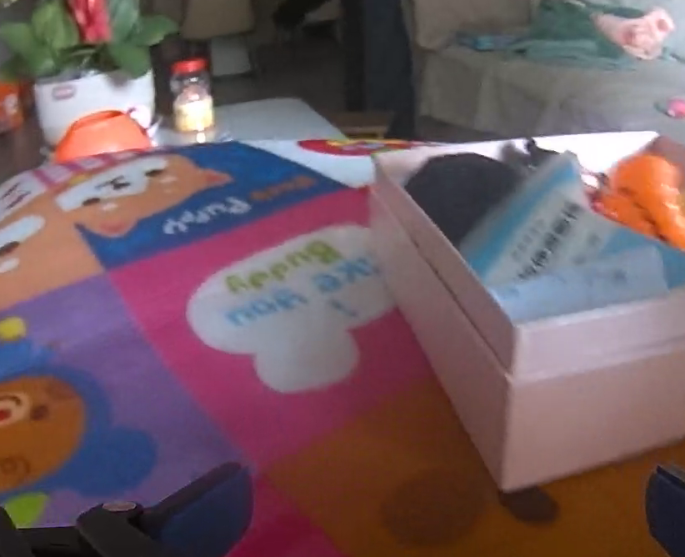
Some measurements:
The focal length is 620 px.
How far from the pink open box at pixel x=653, y=352 is the colourful cartoon tablecloth at pixel x=128, y=318?
a) 0.263 meters b) 0.134 meters c) 0.096 meters d) 0.188 meters
-> a
Distance from the blue-and-white packet at pixel x=562, y=252 to the orange toy at pixel x=662, y=202?
a) 0.066 meters b) 0.036 meters
-> a
how far is the spot at pixel x=552, y=399 from the spot at pixel x=522, y=341 in real life
a) 0.044 meters b) 0.027 meters c) 0.114 meters d) 0.071 meters
-> b
The blue-and-white packet at pixel x=562, y=252 vs the pink open box at pixel x=653, y=352, which is nearer the lens?
a) the pink open box b) the blue-and-white packet
-> a
Camera-to-spot at pixel x=279, y=158 range?
a) 0.295 meters b) 0.929 meters c) 0.523 meters d) 1.647 meters
-> c
What's the range from the camera to the spot at pixel x=11, y=398?
a) 0.156 meters b) 0.271 meters c) 0.090 meters
-> b
Compute the depth of the spot at pixel x=522, y=341 in camera coordinates.
a) 0.178 meters b) 0.094 meters
-> a
